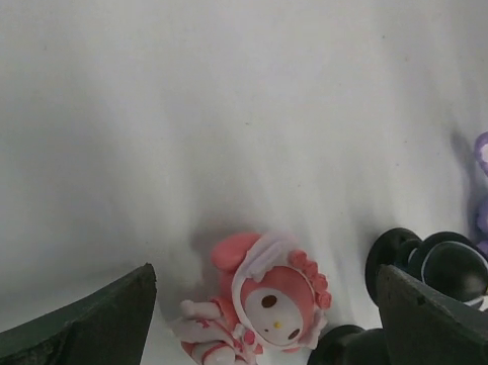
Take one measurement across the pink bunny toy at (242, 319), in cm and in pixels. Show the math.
True size ≈ 5.5 cm
Endpoints: (200, 364), (306, 254)
Size in pixels = √((306 - 200)² + (364 - 254)²) = 153 px
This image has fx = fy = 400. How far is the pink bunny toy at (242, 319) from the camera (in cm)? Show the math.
Distance from the camera = focal length × true size / size in pixels = 400 × 5.5 / 153 = 14.4 cm
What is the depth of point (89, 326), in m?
0.095
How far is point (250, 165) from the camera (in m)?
0.176
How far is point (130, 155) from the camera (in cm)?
15.3
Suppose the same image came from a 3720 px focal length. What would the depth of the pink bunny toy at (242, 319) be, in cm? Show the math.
Distance from the camera = focal length × true size / size in pixels = 3720 × 5.5 / 153 = 133.7 cm
